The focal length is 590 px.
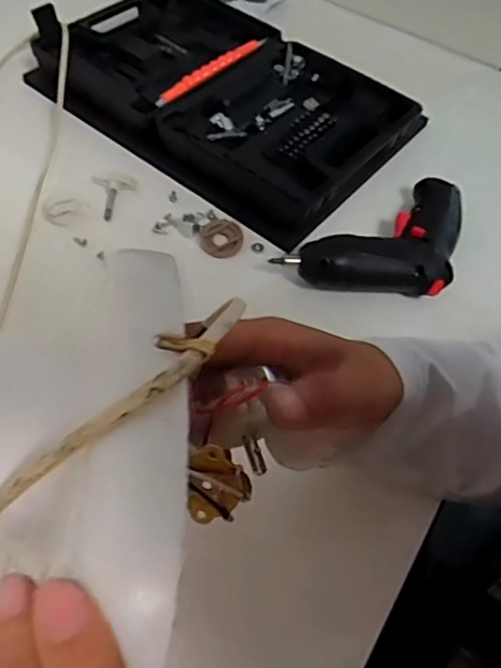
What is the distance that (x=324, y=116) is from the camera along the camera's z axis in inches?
21.00

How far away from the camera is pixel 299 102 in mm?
574

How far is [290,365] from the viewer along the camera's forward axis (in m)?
0.25

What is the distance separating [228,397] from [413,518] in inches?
8.09

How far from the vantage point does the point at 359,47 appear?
76.5cm

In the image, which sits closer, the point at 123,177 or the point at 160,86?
the point at 123,177

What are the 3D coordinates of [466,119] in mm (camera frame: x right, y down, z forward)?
(234, -233, 636)

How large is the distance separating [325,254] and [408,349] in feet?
0.55

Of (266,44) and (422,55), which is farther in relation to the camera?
(422,55)

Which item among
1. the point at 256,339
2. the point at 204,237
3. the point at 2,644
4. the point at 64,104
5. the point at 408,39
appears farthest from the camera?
the point at 408,39

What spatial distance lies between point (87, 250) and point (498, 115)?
481 millimetres

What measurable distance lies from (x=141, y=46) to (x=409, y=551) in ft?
1.74

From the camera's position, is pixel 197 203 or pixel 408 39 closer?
pixel 197 203

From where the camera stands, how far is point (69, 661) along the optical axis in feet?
0.38

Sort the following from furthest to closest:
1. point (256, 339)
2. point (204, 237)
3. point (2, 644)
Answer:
point (204, 237), point (256, 339), point (2, 644)

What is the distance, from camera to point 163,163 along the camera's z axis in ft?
1.72

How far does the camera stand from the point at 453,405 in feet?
1.01

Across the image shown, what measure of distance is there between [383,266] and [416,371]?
176mm

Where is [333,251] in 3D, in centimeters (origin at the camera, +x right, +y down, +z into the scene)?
(6.4, -6.3, 45.1)

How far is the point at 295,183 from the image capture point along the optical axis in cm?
49.0

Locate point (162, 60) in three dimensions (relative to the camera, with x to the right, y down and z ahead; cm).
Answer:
(-9.1, -28.3, 59.1)

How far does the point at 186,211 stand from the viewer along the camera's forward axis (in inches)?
19.90

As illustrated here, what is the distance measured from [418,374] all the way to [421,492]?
125 millimetres
